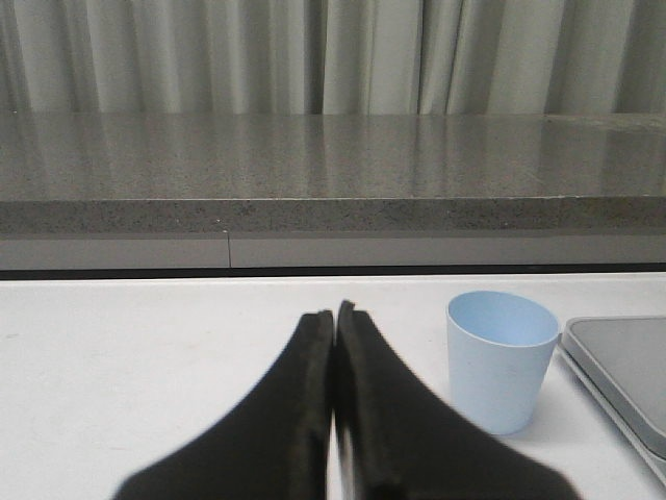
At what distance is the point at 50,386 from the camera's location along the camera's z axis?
41.2cm

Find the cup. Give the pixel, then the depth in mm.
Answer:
(500, 359), 339 mm

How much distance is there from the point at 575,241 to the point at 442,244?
15.9cm

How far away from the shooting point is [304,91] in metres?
1.01

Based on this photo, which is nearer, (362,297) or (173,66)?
(362,297)

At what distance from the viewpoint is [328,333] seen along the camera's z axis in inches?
4.37

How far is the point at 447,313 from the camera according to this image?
0.37 m

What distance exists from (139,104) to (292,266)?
0.61 m

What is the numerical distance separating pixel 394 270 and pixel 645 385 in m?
0.30

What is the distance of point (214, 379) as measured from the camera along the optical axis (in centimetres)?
42.3

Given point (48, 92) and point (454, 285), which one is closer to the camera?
point (454, 285)

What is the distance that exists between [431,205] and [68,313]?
1.297ft

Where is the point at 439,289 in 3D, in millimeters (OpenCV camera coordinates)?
(119, 70, 572)

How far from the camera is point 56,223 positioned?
0.56m

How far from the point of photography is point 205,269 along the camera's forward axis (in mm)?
605

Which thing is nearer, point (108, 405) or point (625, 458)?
point (625, 458)

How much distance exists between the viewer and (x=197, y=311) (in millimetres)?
524

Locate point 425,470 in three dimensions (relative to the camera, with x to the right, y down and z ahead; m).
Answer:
(0.011, 0.028, 0.060)
